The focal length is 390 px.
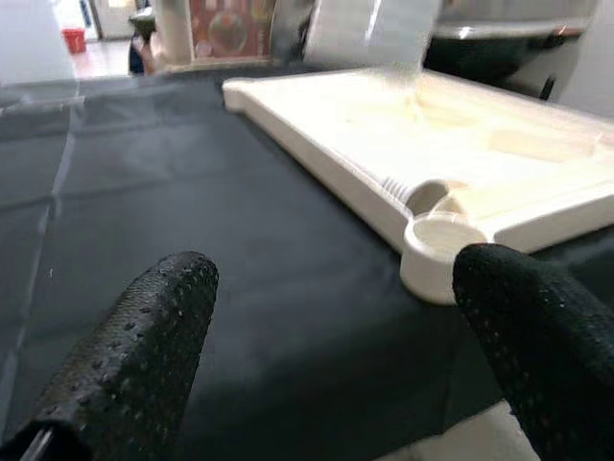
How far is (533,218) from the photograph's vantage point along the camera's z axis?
1.008ft

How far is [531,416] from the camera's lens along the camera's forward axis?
7.0cm

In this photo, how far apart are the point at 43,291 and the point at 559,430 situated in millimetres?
325

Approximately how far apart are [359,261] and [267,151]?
237mm

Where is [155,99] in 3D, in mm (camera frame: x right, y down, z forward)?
(-269, -220, 655)

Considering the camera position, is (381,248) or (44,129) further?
(44,129)

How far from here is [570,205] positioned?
32.6 cm

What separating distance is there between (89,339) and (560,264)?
353 millimetres

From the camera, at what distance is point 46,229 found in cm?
34.5

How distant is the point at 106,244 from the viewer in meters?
0.331

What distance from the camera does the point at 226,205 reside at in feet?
1.275

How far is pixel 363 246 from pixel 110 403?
0.287 meters

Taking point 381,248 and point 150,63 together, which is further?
point 150,63

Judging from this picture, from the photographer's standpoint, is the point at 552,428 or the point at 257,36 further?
the point at 257,36

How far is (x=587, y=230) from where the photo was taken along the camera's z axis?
0.350 meters

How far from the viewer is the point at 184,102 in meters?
0.645

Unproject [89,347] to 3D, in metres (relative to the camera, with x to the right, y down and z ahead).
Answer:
(-0.036, 0.019, 0.061)

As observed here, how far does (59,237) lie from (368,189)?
0.904ft

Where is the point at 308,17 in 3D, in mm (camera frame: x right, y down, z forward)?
(-12, -562, 1024)

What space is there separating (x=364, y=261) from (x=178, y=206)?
0.195m

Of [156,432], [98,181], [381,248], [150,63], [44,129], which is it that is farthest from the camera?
[150,63]

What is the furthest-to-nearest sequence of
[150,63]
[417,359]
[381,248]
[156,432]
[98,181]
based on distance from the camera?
[150,63]
[98,181]
[381,248]
[417,359]
[156,432]

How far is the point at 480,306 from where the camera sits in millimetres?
89
